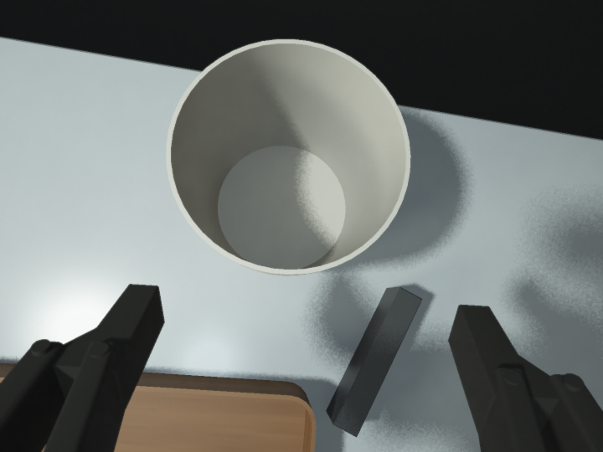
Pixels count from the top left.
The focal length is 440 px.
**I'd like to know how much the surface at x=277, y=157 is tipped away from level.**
0°.

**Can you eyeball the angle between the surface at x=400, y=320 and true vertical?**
90°.

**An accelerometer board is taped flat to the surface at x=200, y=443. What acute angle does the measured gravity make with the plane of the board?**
90°.

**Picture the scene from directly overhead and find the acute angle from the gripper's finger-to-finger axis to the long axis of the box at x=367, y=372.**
65°.

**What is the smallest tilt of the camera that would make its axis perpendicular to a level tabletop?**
10°.

